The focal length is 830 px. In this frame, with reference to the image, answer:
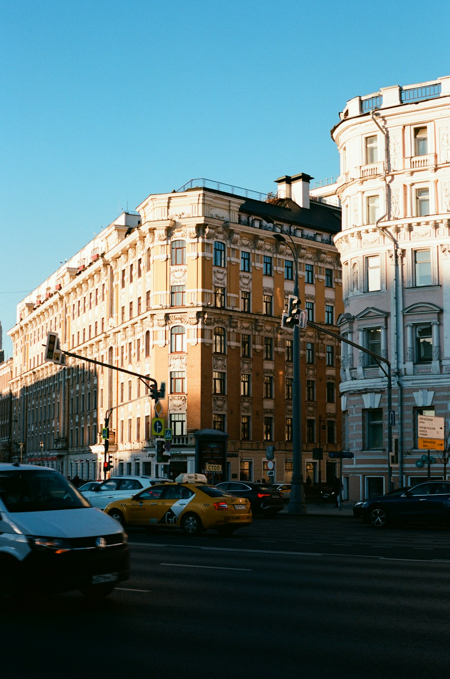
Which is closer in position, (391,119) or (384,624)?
(384,624)

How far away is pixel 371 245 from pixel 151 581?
33.3m

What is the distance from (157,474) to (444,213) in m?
29.8

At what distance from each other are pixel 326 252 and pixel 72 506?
61955mm

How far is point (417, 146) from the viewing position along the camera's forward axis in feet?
140

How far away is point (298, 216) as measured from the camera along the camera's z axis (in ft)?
232

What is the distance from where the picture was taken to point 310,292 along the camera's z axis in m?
69.4

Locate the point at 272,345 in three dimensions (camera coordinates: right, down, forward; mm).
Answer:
(3778, 448, 66375)

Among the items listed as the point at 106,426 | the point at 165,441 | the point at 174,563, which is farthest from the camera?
the point at 106,426

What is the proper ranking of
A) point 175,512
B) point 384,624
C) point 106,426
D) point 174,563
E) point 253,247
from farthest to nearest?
point 253,247, point 106,426, point 175,512, point 174,563, point 384,624

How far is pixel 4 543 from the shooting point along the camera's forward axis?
943 cm

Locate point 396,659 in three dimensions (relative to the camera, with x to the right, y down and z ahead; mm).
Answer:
(1495, 2791, 7281)

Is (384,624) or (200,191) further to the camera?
(200,191)

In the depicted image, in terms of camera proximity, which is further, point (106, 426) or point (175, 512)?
point (106, 426)

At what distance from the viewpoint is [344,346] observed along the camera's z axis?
145 ft

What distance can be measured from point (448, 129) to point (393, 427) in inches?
596

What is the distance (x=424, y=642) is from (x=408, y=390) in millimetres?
34078

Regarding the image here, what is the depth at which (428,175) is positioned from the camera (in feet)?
138

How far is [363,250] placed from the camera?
43.2m

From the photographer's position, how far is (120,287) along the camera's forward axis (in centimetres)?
7100

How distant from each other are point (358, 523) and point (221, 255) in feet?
116

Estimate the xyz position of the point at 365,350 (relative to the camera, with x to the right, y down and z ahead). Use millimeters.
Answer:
(5346, 402, 31703)

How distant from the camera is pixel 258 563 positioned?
14.8 meters
